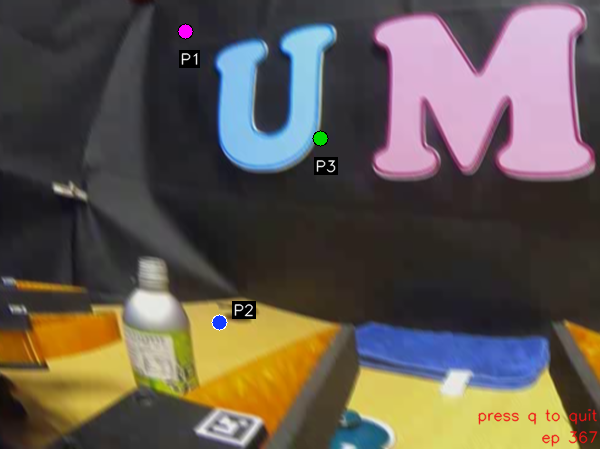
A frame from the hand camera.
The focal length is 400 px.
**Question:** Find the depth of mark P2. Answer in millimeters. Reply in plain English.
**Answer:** 809 mm, roughly.

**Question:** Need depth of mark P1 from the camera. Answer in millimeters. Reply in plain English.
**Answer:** About 1135 mm.

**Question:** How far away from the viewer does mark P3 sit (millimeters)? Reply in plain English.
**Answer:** The depth is 766 mm.

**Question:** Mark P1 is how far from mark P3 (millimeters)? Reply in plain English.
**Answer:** Approximately 775 mm.

